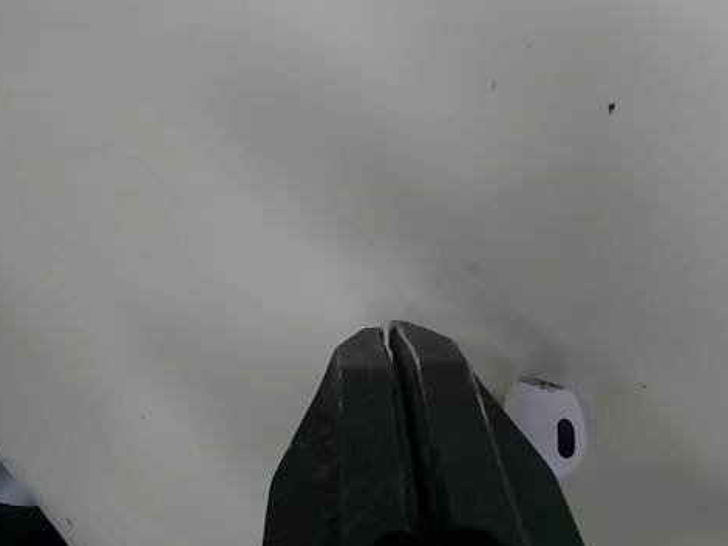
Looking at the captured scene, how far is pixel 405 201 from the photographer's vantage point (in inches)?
4.31

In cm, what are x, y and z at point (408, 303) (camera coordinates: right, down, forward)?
(0.8, 0.6, 11.1)

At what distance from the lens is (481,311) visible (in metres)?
0.110

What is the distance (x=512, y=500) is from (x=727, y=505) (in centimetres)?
6.8

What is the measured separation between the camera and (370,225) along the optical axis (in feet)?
0.364

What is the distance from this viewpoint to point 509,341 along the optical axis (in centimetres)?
10.9

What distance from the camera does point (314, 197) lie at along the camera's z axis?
0.112 meters

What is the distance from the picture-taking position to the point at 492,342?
110 millimetres

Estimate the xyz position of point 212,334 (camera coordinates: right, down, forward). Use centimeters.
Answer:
(-2.9, 1.2, 11.4)

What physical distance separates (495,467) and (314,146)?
6.8 cm

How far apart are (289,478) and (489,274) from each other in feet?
0.191

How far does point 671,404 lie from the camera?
10.6 centimetres

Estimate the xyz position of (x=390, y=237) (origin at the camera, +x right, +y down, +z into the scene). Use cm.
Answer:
(0.5, -0.6, 11.1)

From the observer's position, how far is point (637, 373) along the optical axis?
0.351 feet

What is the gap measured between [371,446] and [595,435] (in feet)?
0.194

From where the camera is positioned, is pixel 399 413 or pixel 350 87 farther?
pixel 350 87

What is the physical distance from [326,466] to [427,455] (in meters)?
0.011

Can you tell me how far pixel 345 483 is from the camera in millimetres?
62

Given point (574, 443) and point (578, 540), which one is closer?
point (578, 540)

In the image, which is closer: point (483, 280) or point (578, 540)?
point (578, 540)

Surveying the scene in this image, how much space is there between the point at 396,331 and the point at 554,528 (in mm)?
36
